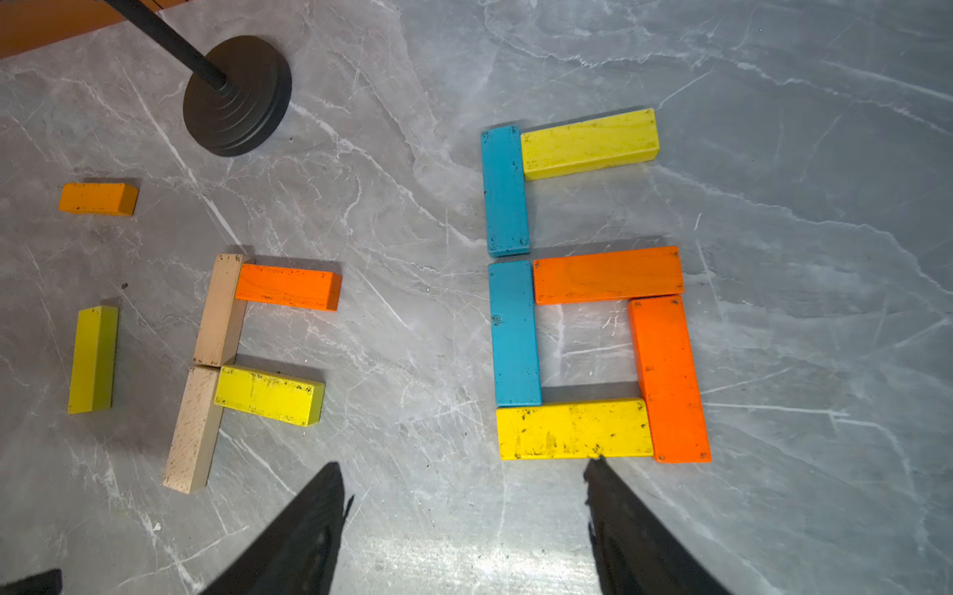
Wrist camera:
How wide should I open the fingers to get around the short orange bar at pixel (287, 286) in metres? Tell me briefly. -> Close to 0.029 metres.
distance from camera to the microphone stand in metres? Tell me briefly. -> It's about 0.314 metres away.
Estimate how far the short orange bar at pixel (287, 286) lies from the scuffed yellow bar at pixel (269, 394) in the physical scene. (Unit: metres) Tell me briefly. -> About 0.080 metres apart.
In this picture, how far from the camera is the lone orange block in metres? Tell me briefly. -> Close to 0.345 metres.
